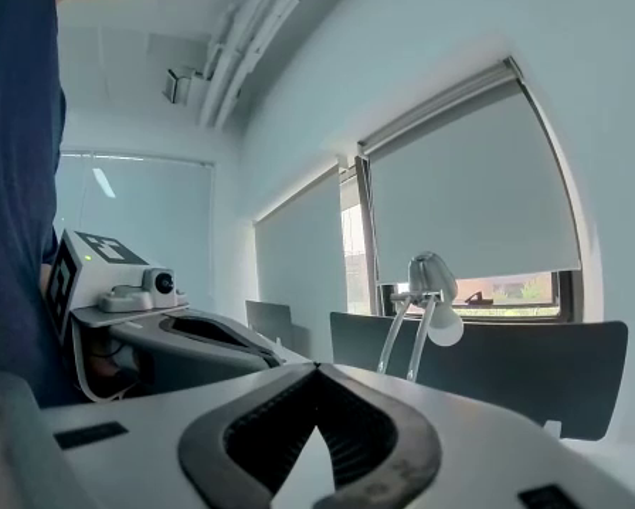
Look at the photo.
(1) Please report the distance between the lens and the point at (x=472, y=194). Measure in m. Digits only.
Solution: 0.61
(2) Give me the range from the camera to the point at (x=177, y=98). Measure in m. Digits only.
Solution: 1.71
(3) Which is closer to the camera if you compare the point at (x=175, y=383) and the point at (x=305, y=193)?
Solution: point at (x=175, y=383)
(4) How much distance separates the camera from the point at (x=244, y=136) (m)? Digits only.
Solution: 2.10
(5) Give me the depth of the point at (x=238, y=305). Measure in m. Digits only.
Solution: 1.95
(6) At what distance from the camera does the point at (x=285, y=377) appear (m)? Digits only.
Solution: 0.09
